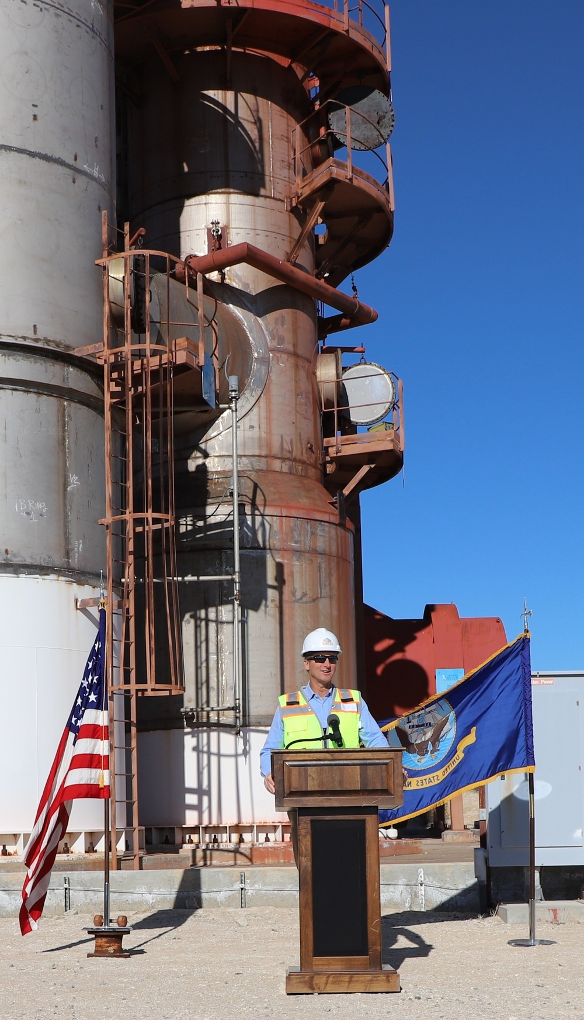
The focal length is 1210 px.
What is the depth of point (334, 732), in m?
9.109
